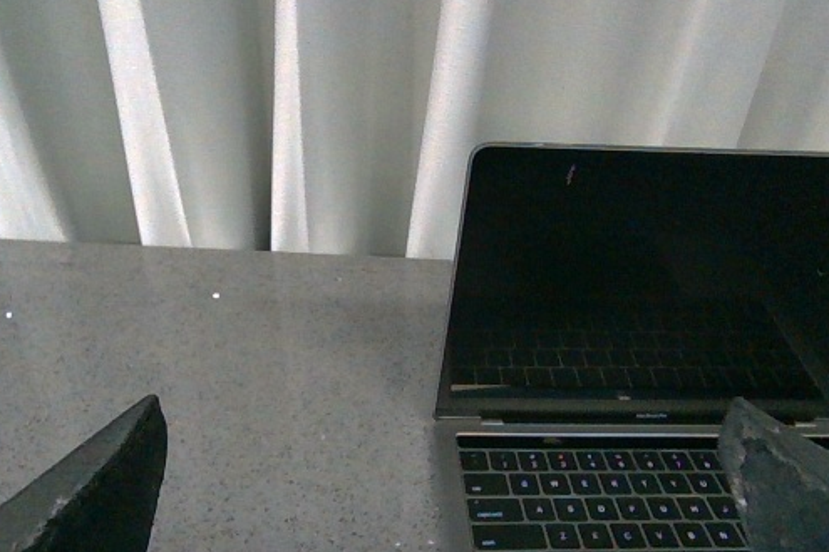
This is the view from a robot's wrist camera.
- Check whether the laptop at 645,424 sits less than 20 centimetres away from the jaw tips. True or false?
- False
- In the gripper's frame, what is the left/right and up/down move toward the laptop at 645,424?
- Right: 18.1 centimetres; down: 25.2 centimetres
